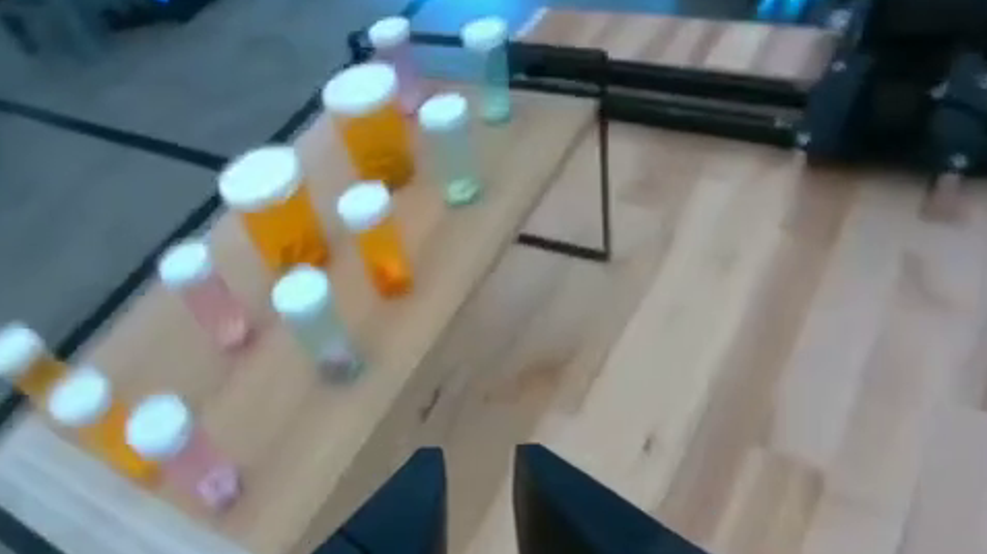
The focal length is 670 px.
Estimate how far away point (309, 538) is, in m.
0.301
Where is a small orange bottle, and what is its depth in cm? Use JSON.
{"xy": [365, 199], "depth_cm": 33.5}
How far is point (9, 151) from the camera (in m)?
2.740
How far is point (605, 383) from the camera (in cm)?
48.4
